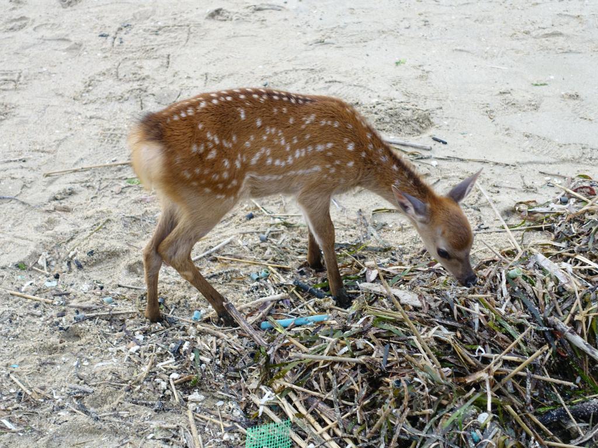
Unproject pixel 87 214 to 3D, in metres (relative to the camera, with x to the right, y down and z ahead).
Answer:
(-1.80, -0.08, 5.48)

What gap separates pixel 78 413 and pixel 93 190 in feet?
8.83

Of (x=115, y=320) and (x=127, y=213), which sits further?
(x=127, y=213)

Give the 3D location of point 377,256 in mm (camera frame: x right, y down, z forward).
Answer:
(625, 263, 5113)

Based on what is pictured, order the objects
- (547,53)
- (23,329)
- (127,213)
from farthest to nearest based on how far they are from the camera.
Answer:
1. (547,53)
2. (127,213)
3. (23,329)

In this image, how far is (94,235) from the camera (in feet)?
17.1

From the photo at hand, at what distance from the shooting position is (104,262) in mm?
5016

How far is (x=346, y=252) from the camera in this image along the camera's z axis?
518 cm

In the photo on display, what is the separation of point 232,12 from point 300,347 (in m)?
5.84

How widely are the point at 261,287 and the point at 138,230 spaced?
4.21 ft

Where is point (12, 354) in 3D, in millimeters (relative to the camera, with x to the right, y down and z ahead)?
(-1783, 816, 3998)

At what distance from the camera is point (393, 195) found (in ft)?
16.3

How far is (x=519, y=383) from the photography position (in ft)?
12.1

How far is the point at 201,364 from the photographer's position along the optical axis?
407 centimetres

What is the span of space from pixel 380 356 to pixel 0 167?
4.20 m

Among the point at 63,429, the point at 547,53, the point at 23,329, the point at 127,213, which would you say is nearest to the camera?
the point at 63,429

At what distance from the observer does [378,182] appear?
4.97 metres

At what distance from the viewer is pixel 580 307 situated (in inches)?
156

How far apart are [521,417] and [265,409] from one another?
143 centimetres

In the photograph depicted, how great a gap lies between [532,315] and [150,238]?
286cm

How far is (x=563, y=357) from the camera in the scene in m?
3.90

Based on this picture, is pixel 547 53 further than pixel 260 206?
Yes

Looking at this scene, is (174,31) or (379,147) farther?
(174,31)
